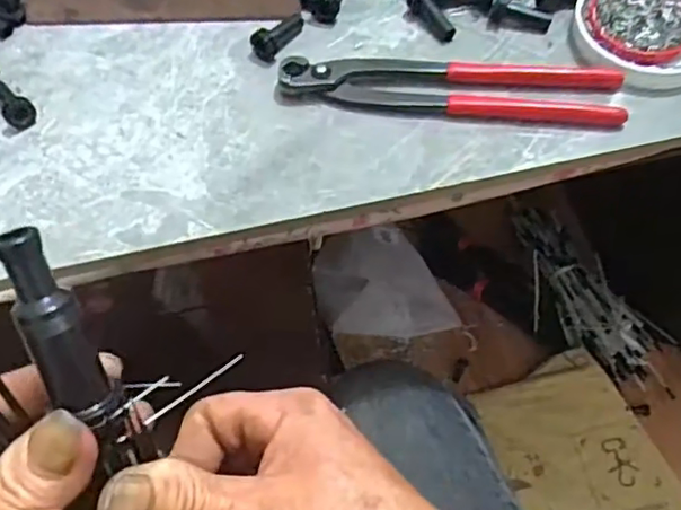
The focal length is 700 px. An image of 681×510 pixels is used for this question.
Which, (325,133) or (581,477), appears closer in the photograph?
(325,133)

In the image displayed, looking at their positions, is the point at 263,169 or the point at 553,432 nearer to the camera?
the point at 263,169

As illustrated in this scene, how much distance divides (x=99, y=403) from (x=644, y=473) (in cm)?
102.1

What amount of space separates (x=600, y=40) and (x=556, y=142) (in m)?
0.081

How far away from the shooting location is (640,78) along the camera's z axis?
42.1cm

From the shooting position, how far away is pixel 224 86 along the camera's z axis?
1.439 ft

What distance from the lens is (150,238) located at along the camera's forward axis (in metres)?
0.380

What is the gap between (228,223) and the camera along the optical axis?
38.4 centimetres

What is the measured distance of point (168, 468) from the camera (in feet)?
0.756

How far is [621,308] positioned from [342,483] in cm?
99.5

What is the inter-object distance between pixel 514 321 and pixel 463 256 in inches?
5.68

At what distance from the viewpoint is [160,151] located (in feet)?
1.355

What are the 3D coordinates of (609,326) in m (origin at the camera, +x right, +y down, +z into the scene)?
(0.429, 0.114, 1.121)

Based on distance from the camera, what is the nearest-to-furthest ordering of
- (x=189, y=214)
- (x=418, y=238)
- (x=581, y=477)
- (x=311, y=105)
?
(x=189, y=214) → (x=311, y=105) → (x=581, y=477) → (x=418, y=238)

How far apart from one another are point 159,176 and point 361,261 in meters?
0.760

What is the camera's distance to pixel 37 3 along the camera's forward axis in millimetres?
473

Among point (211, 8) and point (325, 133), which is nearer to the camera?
point (325, 133)

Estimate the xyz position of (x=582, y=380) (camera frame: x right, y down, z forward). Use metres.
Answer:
(0.383, 0.199, 1.113)

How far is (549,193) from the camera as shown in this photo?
1.276 m

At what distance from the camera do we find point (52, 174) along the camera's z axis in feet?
1.339

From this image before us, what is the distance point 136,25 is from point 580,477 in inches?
36.03

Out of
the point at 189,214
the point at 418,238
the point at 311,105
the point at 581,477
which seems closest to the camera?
the point at 189,214

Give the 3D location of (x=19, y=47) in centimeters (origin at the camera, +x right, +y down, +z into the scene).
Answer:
(-21.2, -13.7, 46.4)
